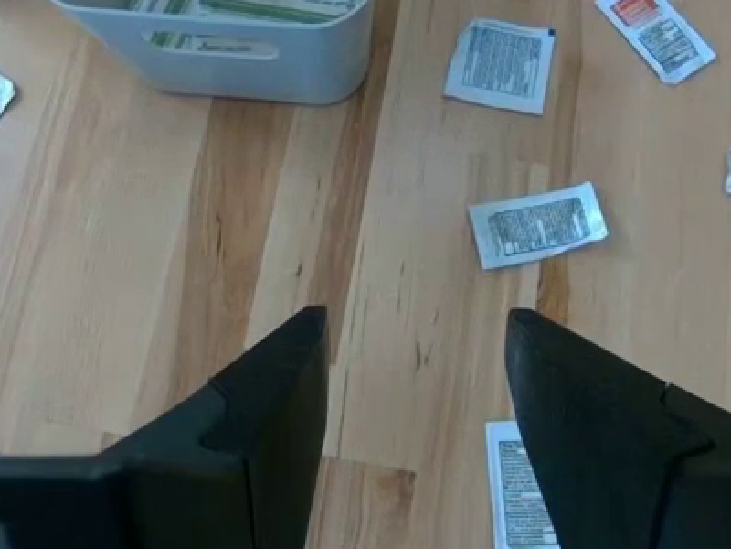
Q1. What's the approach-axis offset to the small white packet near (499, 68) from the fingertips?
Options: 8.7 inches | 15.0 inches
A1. 8.7 inches

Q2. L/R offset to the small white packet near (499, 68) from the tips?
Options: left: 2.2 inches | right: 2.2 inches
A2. right: 2.2 inches

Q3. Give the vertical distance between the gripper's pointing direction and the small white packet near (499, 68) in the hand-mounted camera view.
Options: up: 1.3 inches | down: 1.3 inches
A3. up: 1.3 inches

